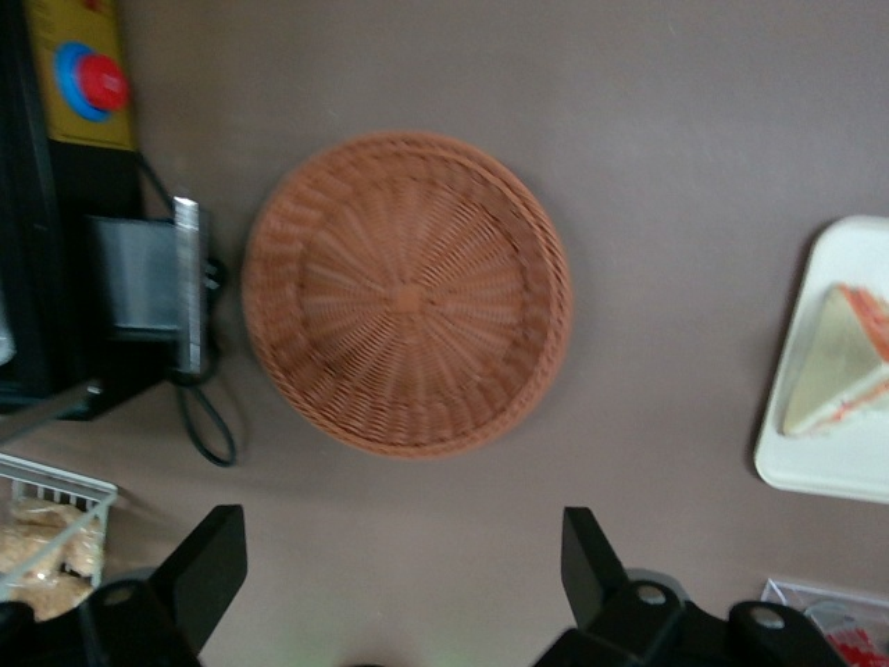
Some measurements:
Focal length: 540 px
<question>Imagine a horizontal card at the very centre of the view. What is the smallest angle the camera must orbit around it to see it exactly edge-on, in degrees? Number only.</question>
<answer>74</answer>
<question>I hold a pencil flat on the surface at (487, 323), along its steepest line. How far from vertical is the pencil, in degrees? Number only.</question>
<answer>87</answer>
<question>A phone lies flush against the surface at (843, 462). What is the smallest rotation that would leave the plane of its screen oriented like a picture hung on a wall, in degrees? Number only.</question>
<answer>89</answer>
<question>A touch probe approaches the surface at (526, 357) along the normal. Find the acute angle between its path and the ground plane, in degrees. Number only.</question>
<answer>34</answer>
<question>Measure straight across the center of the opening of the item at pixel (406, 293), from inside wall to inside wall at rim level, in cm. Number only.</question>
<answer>27</answer>
